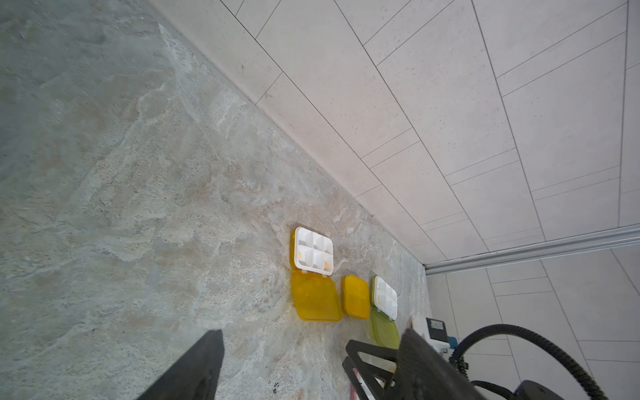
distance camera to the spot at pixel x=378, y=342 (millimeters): 447
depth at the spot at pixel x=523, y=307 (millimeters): 612
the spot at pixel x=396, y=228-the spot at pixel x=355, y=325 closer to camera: spot at pixel x=355, y=325
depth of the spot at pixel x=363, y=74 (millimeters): 367
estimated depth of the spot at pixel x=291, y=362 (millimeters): 298
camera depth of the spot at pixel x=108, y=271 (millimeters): 199
